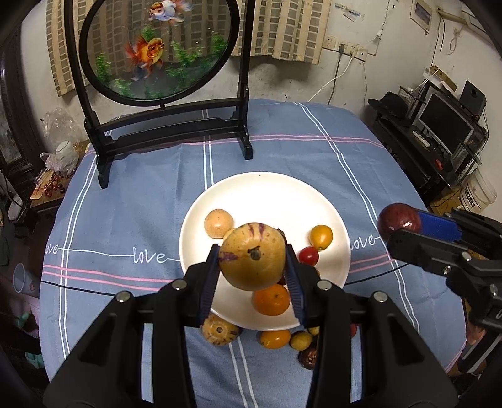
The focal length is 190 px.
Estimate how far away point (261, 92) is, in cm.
99.0
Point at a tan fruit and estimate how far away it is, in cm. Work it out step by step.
Position in the image: (219, 223)
Opposite edges: (207, 234), (228, 213)
Apparent size = sqrt((228 - 207)^2 + (234 - 213)^2) = 30 px
Physical size ≈ 4.5 cm
Depth = focal length * physical size / apparent size = 190 * 4.5 / 30 = 28.5 cm
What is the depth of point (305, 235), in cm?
30.3
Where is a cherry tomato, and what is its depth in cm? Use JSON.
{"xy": [308, 255], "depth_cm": 25.6}
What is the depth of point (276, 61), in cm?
83.4
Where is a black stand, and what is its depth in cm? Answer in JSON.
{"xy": [169, 131], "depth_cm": 38.4}
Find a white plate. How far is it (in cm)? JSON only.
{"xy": [267, 191], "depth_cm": 34.0}
